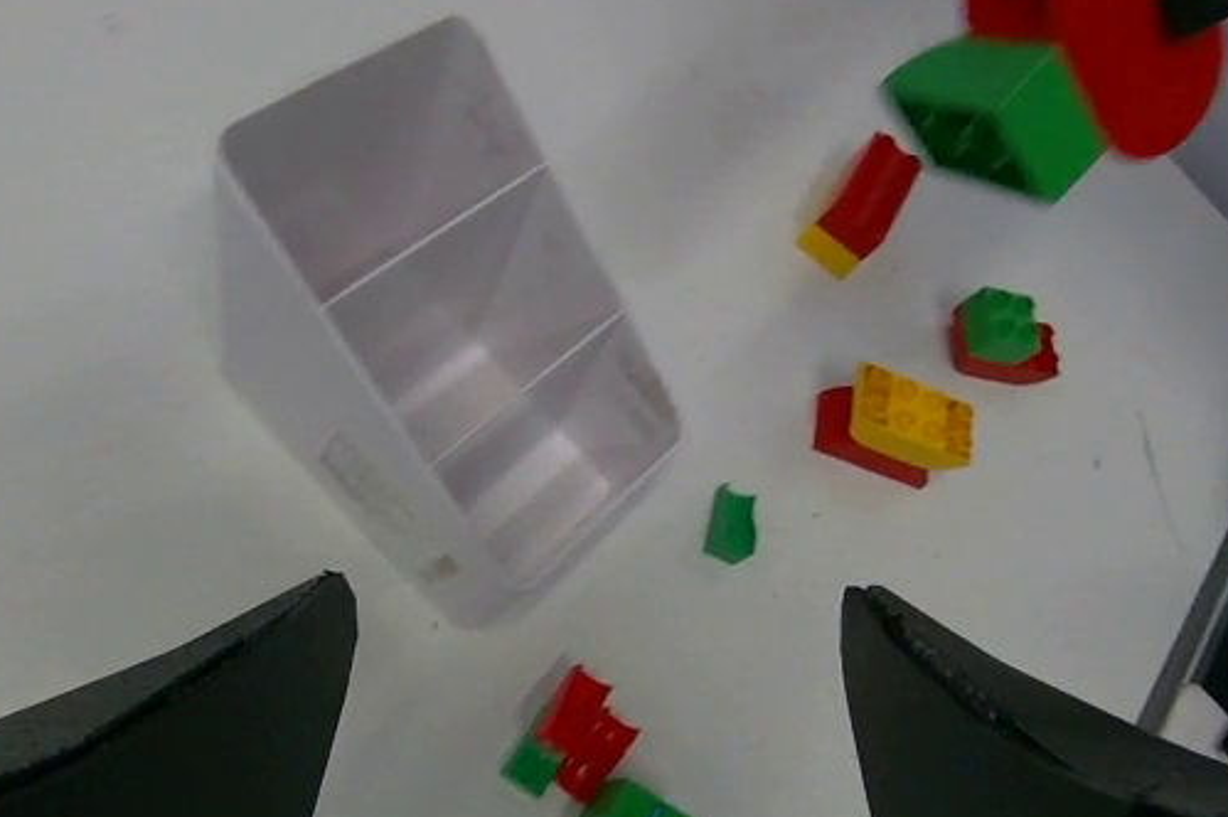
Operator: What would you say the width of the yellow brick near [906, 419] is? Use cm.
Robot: ~3.5 cm
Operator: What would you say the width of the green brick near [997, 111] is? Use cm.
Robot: ~3.6 cm
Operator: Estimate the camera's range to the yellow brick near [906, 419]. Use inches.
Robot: ~17.2 in
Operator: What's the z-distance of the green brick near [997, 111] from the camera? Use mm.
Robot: ~212 mm
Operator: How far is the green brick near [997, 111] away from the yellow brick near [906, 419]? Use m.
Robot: ~0.236 m
